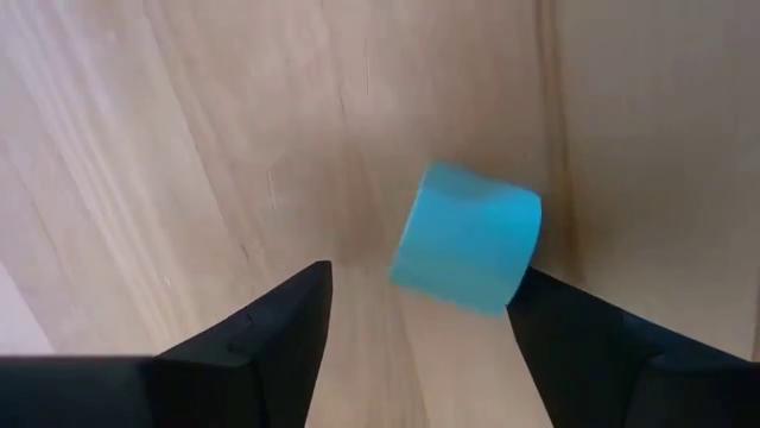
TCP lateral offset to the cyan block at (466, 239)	0.8 centimetres to the right.
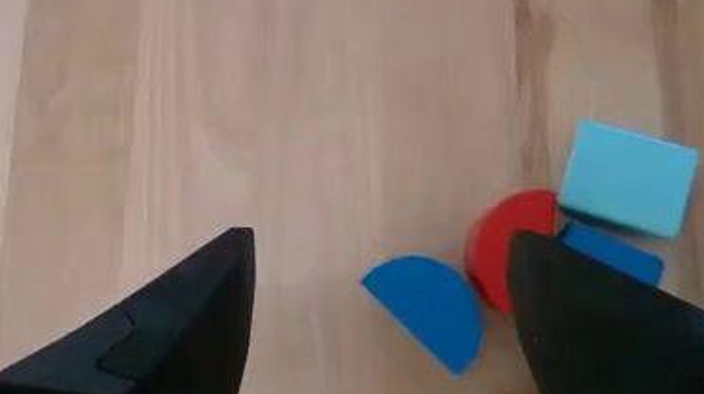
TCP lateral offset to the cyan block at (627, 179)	8.2 centimetres to the right.
